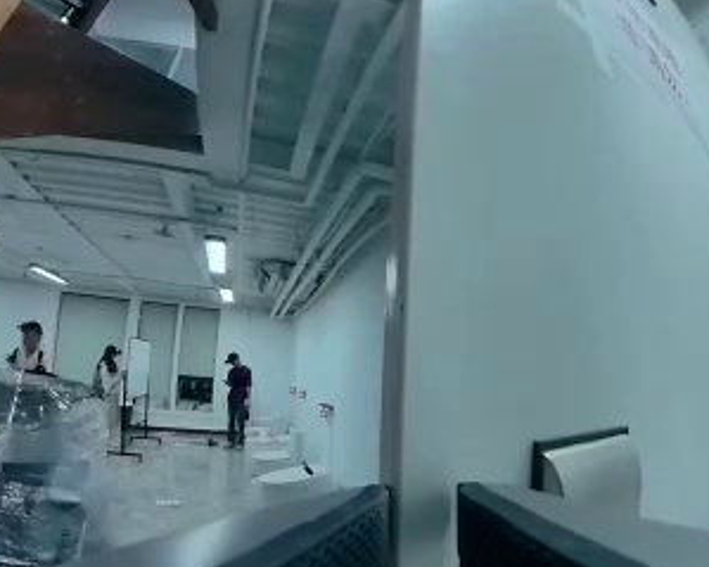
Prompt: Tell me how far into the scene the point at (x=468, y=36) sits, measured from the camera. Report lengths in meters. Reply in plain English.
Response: Relative to the camera, the point at (x=468, y=36) sits at a depth of 0.142 meters.

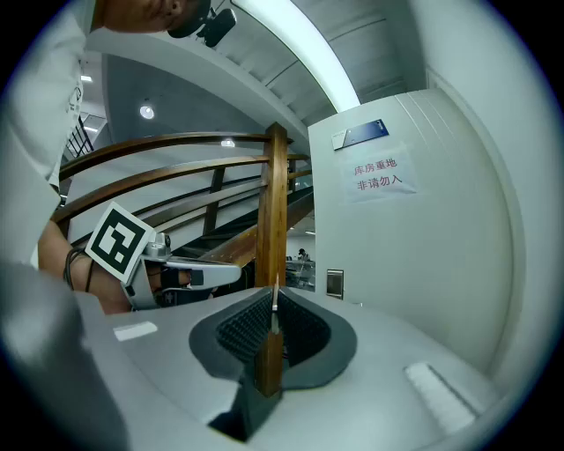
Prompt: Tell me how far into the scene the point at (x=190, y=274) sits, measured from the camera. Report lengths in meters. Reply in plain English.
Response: Relative to the camera, the point at (x=190, y=274) sits at a depth of 0.133 meters.

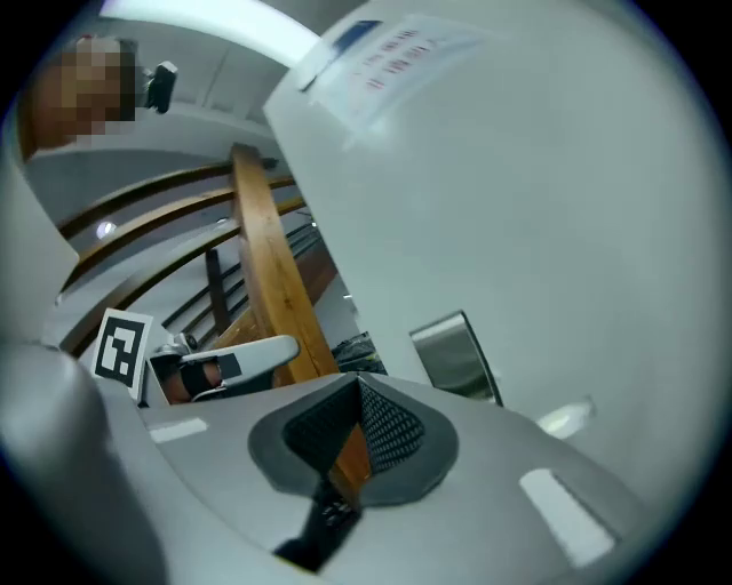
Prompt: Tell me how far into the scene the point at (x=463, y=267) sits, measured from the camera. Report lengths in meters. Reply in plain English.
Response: Relative to the camera, the point at (x=463, y=267) sits at a depth of 0.172 meters.

